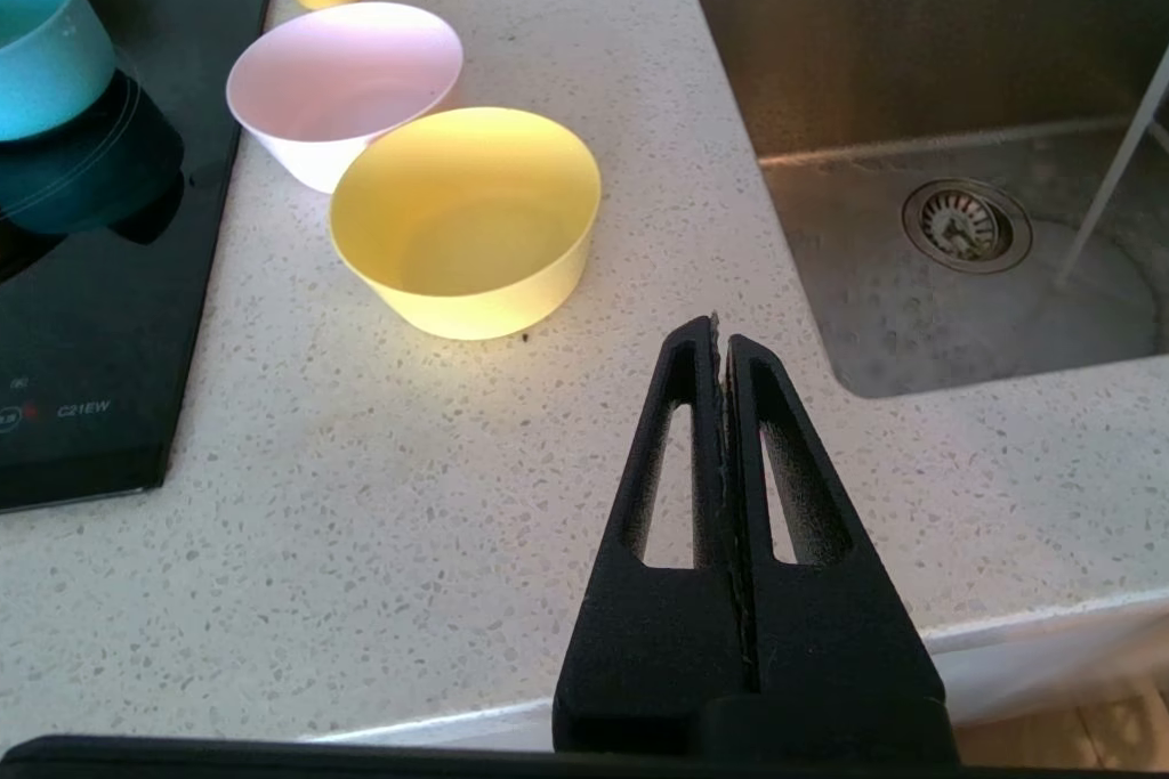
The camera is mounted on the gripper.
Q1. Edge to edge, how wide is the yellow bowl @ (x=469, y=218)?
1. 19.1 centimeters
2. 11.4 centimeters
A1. 2

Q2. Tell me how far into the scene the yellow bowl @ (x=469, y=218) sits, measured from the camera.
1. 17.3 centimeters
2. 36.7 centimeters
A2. 2

